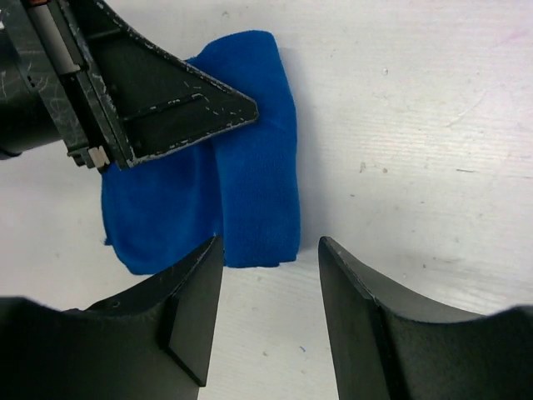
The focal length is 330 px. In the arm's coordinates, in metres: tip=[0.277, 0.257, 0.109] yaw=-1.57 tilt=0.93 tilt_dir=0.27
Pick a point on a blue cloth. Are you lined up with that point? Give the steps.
Blue cloth: pixel (230, 187)
Going straight down, the gripper lands at: (300, 235)
Offset right in the picture ≈ -0.043 m
Offset up in the picture ≈ 0.030 m
Picture right, in the arm's axes = (cos(yaw), sin(yaw)) = (cos(-1.57), sin(-1.57)) = (0.001, -1.000)
Picture up, in the arm's axes = (-sin(yaw), cos(yaw)) = (1.000, 0.001)
Move = offset right · picture right + offset up · picture up = -0.043 · (0.001, -1.000) + 0.030 · (1.000, 0.001) = (0.030, 0.043) m
New position = tip + move = (0.277, 0.257) + (0.030, 0.043) = (0.307, 0.300) m
Length of the move = √(0.030² + 0.043²) = 0.052 m
Lined up (within 0.02 m)? 0.052 ≥ 0.02, so no
